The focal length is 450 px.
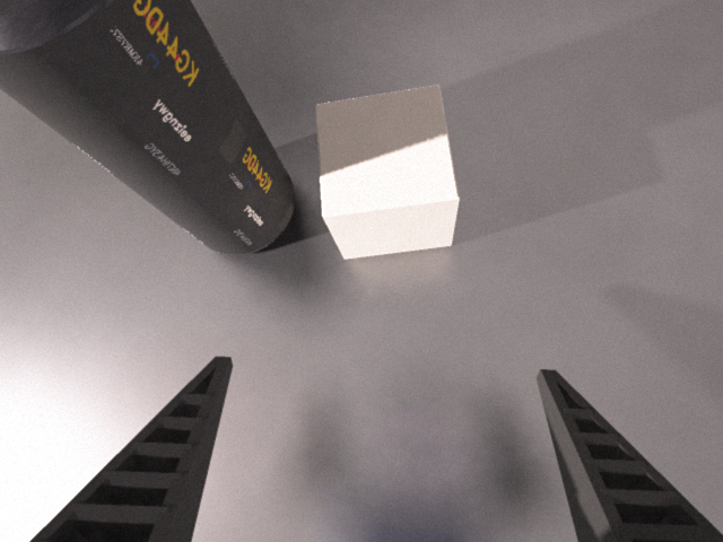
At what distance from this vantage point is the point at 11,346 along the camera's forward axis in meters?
0.217

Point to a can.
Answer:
(150, 111)

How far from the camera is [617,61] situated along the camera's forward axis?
22.0cm

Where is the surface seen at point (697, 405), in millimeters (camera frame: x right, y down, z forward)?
(127, 51, 172)

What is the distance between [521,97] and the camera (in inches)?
8.70

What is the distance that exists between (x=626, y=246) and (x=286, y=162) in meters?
0.160

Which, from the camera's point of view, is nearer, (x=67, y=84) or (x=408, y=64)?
(x=67, y=84)

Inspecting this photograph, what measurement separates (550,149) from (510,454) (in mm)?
136

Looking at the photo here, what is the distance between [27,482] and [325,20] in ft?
0.877

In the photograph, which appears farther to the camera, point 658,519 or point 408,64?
point 408,64

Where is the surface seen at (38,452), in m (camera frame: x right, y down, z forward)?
(-0.142, 0.080, 0.200)

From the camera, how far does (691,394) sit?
17.3 cm

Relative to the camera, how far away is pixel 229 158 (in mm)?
152

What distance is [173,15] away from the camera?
0.362 feet

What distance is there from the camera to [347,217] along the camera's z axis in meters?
0.164

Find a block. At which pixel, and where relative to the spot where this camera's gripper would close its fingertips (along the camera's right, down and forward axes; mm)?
[386,172], offset (2, -63, 35)

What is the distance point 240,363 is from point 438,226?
0.104 meters

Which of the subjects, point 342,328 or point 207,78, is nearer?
point 207,78

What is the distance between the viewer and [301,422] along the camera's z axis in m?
0.189
